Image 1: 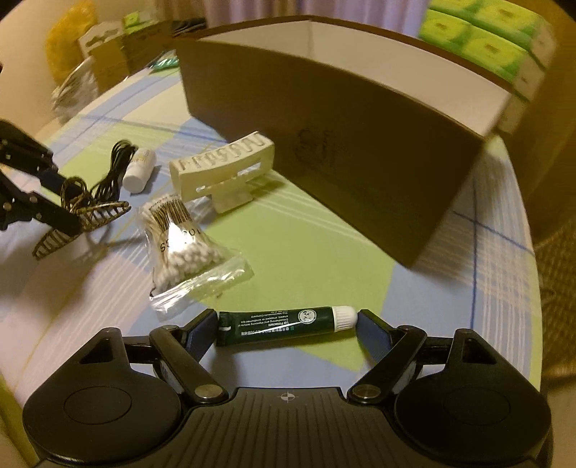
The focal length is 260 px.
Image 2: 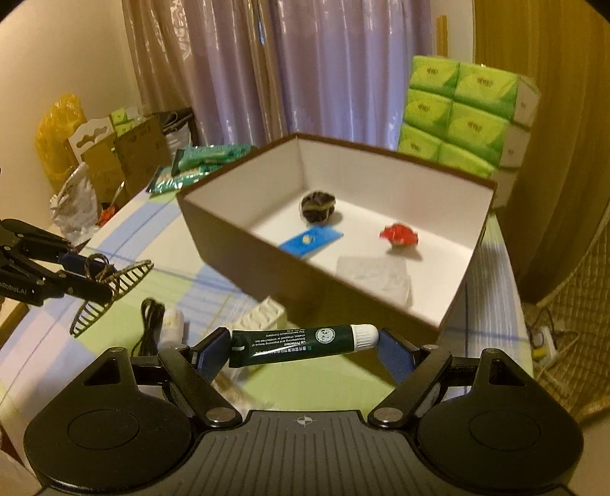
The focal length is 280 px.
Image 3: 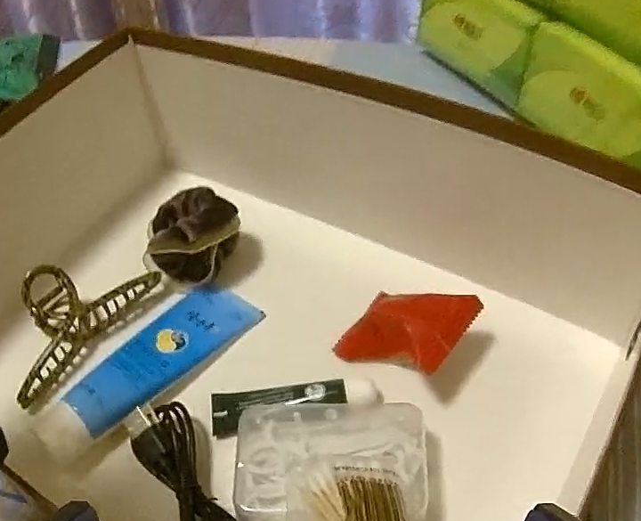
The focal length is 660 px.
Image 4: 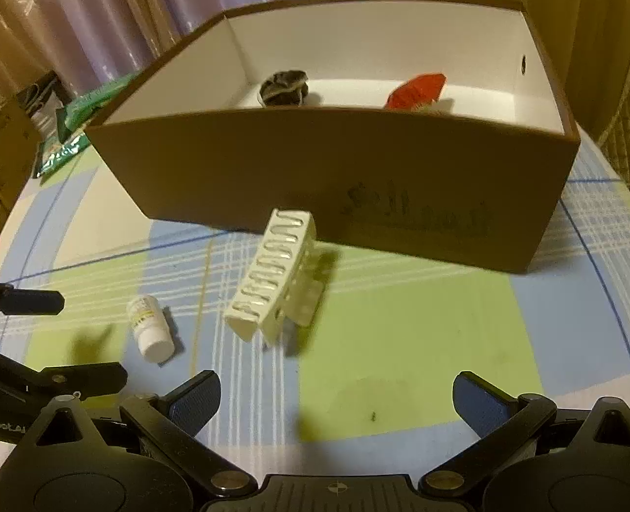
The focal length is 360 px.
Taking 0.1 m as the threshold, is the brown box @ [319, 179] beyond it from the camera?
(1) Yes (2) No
(1) Yes
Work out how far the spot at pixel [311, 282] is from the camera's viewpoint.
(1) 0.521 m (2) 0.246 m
(2) 0.246 m
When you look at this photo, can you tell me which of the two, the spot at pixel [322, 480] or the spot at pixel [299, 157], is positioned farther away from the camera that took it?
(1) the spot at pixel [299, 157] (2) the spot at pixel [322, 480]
(1) the spot at pixel [299, 157]
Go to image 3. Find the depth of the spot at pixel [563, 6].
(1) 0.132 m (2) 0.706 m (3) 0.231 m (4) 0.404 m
(4) 0.404 m
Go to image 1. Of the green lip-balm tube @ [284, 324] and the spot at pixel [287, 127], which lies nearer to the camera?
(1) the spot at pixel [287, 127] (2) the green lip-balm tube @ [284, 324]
(2) the green lip-balm tube @ [284, 324]
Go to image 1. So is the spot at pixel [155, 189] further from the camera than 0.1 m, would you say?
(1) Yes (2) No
(1) Yes
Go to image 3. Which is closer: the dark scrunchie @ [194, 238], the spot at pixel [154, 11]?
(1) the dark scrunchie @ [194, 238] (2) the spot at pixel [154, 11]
(1) the dark scrunchie @ [194, 238]
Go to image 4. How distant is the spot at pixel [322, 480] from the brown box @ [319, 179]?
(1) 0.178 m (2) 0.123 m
(1) 0.178 m
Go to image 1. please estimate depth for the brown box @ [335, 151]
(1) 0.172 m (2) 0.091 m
(1) 0.172 m
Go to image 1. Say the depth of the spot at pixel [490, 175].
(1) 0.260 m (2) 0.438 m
(1) 0.260 m
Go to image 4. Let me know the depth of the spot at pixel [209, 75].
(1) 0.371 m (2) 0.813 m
(1) 0.371 m
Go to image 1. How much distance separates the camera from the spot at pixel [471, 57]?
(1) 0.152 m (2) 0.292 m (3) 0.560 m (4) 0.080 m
(2) 0.292 m
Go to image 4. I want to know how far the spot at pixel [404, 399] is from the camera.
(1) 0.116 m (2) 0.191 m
(2) 0.191 m
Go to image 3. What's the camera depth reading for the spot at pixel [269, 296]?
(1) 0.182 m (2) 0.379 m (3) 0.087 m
(2) 0.379 m
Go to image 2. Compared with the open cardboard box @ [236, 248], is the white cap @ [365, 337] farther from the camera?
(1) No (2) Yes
(1) No
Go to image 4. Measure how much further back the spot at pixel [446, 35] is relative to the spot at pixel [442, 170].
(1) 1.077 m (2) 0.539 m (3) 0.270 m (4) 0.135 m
(4) 0.135 m
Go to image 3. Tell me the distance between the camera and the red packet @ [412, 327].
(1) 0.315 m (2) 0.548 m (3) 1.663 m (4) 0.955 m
(1) 0.315 m
